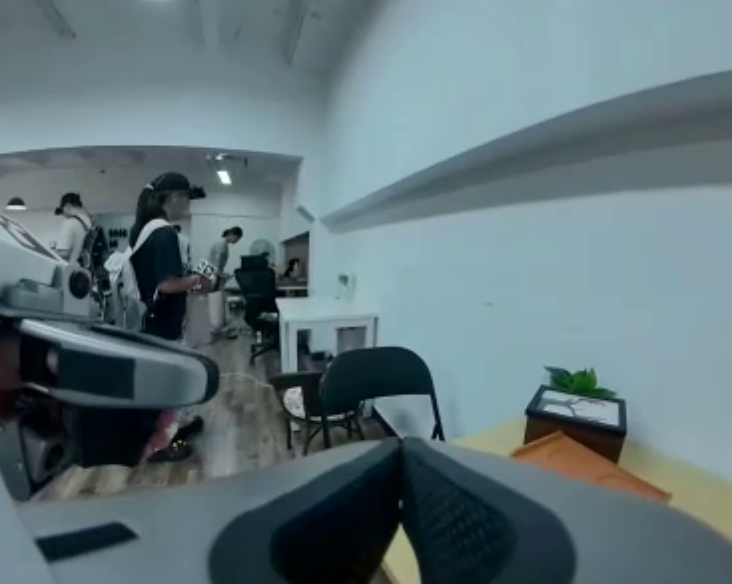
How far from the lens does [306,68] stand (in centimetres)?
304.8

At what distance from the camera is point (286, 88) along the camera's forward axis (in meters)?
3.031

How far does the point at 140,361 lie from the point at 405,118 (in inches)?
57.75

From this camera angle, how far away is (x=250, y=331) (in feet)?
14.083

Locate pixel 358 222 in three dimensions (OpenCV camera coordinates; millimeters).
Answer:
(-70, -575, 2451)

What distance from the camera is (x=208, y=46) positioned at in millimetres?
2655

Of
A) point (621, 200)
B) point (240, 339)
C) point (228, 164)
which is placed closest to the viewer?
point (621, 200)

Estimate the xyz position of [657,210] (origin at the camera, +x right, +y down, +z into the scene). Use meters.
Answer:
(0.633, -0.184, 0.474)

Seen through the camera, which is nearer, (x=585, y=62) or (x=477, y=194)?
(x=585, y=62)

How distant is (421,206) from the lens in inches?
58.23

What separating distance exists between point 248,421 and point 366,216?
1.742 m

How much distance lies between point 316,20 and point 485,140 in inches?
103.40

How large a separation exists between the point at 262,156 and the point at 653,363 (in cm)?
365.2

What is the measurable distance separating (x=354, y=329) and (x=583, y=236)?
178.8 cm

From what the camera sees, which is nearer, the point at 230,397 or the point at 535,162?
the point at 535,162

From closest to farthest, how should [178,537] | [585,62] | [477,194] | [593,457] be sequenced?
[178,537] → [593,457] → [585,62] → [477,194]

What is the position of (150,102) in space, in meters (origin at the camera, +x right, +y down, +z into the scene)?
(-2.324, -1.978, 2.575)

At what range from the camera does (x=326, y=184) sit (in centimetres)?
290.1

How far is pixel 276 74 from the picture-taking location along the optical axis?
2972 mm

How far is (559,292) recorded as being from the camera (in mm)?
746

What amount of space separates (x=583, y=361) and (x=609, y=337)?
10.3cm

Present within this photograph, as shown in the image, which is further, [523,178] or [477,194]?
[477,194]

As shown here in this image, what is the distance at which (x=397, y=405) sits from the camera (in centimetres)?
177.3
